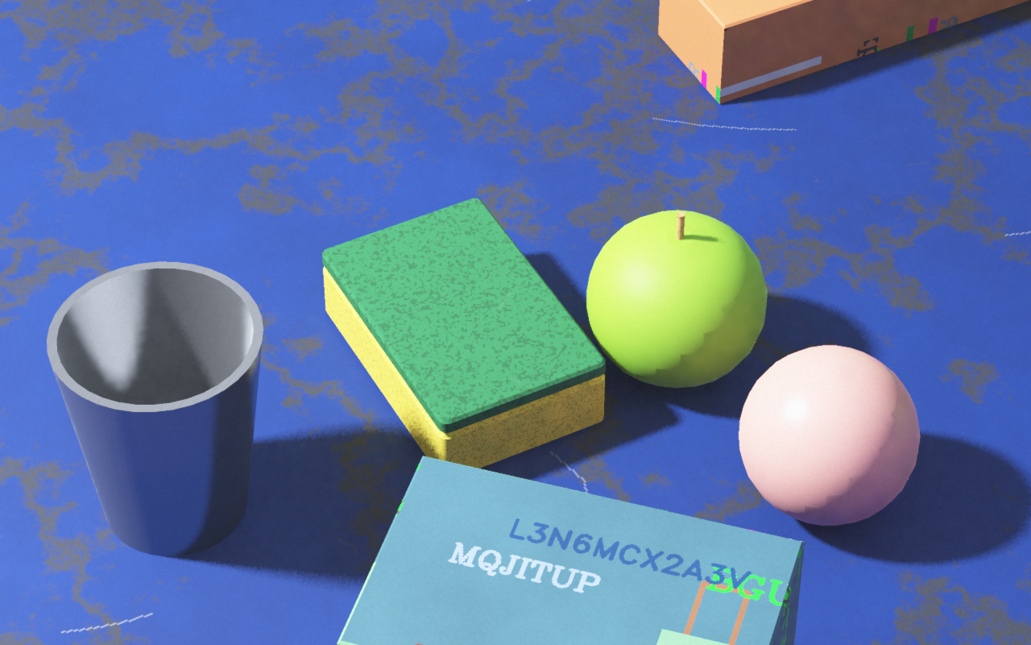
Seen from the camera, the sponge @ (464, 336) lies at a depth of 92.3 centimeters.
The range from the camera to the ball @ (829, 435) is 86.3 centimeters.
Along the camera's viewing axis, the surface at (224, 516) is 88.9 centimeters out.
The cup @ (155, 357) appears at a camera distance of 89.8 centimeters.
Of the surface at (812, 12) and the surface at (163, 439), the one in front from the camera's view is the surface at (163, 439).
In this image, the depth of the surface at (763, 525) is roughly 90.2 centimeters.
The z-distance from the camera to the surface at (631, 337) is 91.6 centimeters.
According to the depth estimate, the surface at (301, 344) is 96.2 centimeters from the camera.
